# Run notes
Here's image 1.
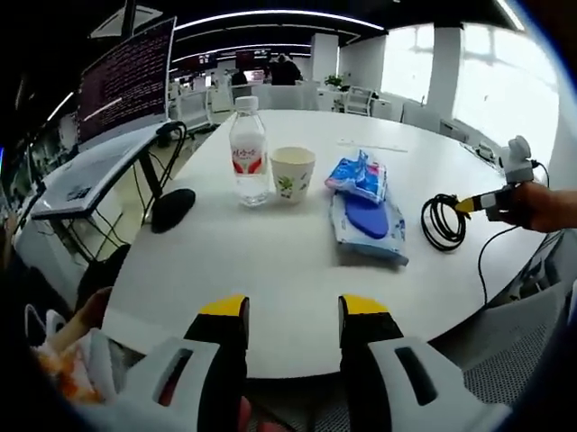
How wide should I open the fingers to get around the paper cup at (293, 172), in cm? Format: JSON {"value_cm": 6.0}
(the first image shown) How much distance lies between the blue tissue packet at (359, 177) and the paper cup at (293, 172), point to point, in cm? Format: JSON {"value_cm": 12.2}
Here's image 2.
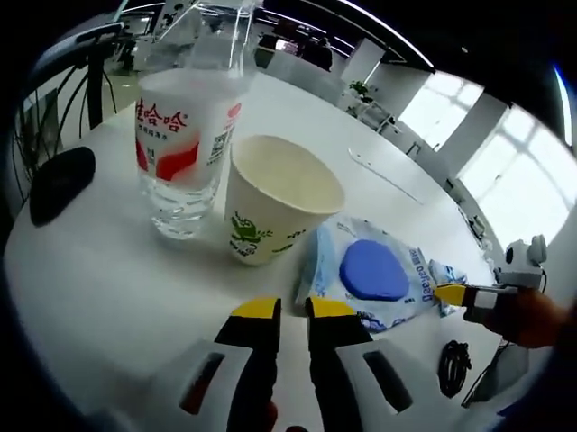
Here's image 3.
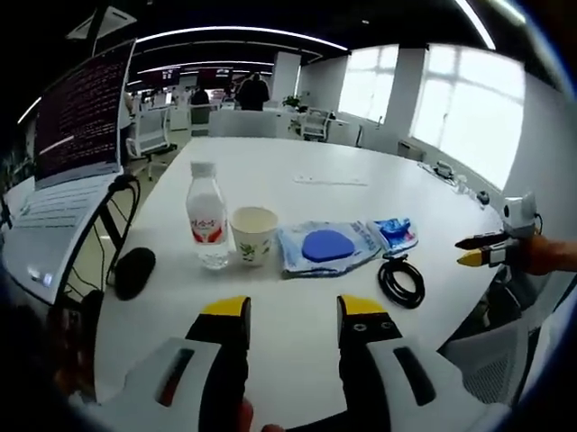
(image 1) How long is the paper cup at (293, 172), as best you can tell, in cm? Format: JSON {"value_cm": 9.4}
